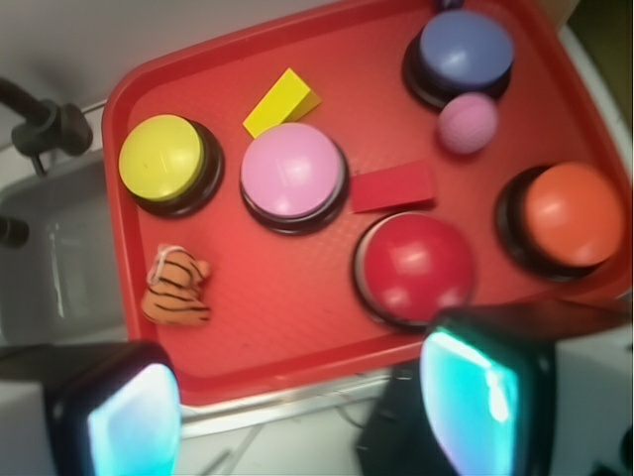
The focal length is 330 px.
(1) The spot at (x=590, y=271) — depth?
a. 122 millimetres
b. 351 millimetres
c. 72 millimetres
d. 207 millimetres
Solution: d.
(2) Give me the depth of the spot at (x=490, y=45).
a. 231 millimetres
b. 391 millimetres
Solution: a.
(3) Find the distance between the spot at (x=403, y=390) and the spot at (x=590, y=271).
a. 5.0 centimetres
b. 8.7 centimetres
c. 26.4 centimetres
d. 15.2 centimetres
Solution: d.
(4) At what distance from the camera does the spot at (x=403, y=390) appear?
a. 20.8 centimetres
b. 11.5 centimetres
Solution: a.
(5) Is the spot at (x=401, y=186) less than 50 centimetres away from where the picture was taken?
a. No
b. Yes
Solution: b.
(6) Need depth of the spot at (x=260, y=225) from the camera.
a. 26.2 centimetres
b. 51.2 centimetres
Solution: a.
